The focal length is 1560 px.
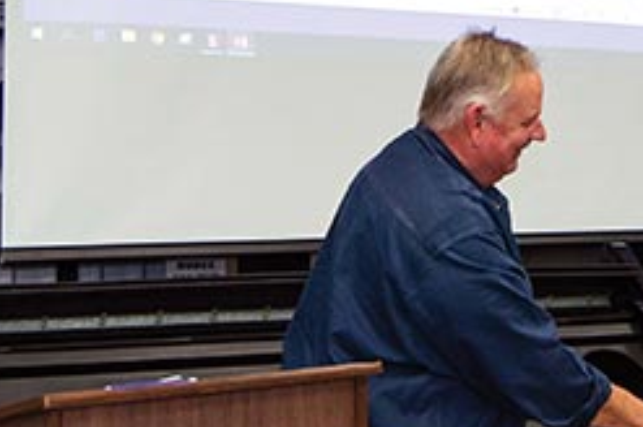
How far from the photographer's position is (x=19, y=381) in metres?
3.96

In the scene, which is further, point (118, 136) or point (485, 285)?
point (118, 136)

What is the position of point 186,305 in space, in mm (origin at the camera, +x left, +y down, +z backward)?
(350, 239, -4170)

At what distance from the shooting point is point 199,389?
2.08 m

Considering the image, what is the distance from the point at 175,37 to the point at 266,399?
7.26 ft

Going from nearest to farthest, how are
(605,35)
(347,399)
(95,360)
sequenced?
(347,399), (95,360), (605,35)

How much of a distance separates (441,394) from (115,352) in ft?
5.90

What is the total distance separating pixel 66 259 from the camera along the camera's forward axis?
4.13 meters

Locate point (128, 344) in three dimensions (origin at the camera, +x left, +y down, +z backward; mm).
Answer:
(487, 332, -4089)

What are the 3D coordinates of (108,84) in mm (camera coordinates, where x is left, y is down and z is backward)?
(553, -338, -4132)

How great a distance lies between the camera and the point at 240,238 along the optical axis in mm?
4317

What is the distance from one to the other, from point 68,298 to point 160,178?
40 centimetres

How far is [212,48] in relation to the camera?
4.26 m

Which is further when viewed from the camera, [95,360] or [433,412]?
[95,360]

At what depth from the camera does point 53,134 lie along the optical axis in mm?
4092

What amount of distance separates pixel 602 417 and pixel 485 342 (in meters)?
0.33

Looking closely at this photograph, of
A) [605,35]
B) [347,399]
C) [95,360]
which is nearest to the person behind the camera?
[347,399]

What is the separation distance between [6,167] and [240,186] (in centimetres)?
63

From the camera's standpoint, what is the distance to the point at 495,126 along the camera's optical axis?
245 cm

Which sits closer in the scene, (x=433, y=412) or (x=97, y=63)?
(x=433, y=412)

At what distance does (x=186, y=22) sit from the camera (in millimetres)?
4217

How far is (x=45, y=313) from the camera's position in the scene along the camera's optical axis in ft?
13.3

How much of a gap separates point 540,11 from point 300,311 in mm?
2339
